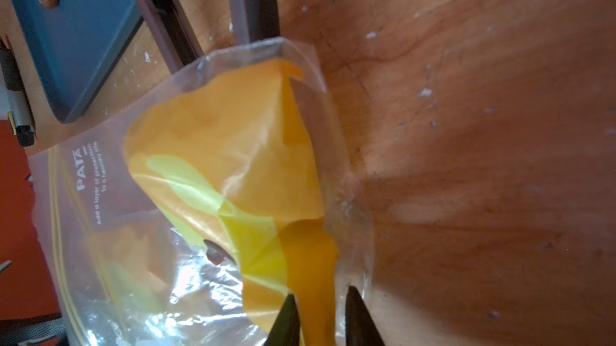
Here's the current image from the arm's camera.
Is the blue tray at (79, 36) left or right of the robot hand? left
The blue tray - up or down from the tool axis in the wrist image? up
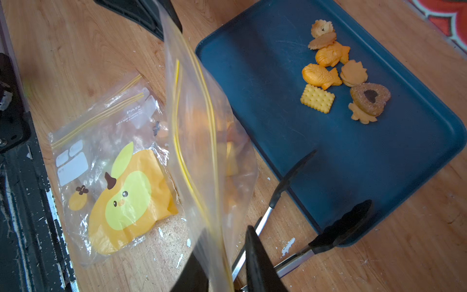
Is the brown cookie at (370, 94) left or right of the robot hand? right
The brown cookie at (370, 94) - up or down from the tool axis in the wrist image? up
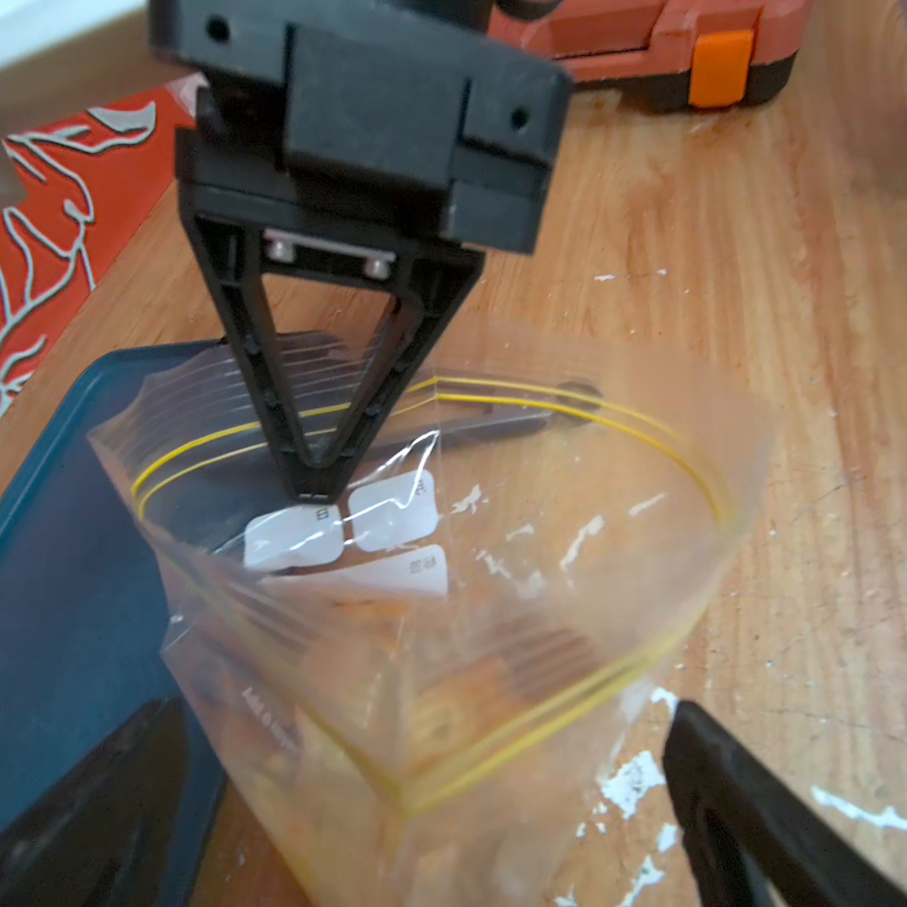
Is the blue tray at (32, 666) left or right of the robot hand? left
